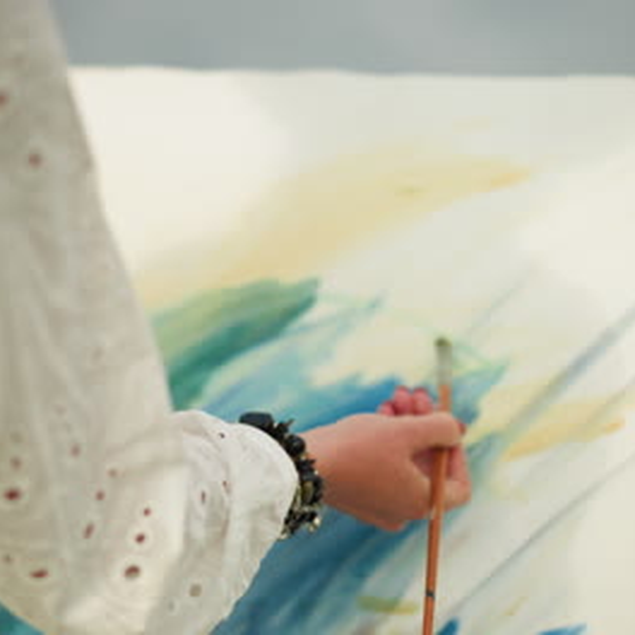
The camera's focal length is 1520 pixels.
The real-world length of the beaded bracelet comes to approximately 6.5 centimetres.
